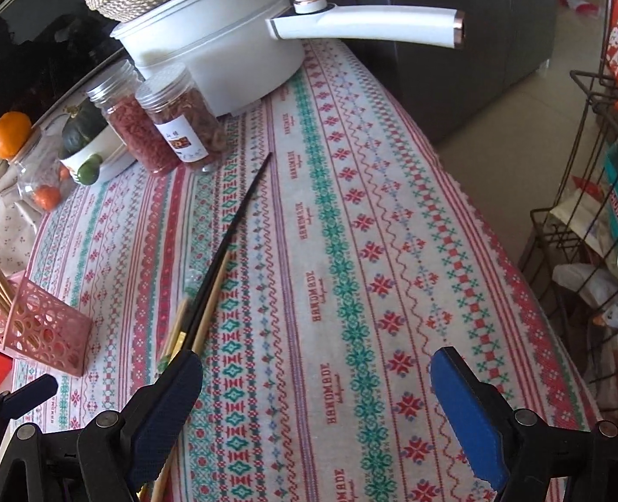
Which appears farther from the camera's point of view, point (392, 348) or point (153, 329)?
point (153, 329)

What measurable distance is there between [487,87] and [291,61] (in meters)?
0.55

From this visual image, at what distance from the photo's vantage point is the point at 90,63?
0.46 metres

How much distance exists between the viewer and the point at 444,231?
0.747 feet

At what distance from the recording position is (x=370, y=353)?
0.652 ft

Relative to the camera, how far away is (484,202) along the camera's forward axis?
1.930 feet

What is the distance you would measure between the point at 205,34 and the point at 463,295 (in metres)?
0.35

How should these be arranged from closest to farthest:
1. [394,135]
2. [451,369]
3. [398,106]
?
[451,369] → [394,135] → [398,106]

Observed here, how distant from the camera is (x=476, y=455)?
6.6 cm

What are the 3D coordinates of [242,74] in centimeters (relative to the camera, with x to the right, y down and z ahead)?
(-8.0, -21.1, 33.5)

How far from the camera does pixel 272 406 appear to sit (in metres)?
0.20

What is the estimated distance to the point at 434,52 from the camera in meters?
0.46

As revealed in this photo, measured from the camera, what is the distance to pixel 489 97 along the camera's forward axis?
0.66 meters

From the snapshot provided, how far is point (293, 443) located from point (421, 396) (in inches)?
3.41

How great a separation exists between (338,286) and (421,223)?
0.08 m

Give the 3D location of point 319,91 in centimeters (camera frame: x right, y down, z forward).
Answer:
(1.2, -20.2, 37.0)

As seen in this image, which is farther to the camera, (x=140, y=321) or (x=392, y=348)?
(x=140, y=321)
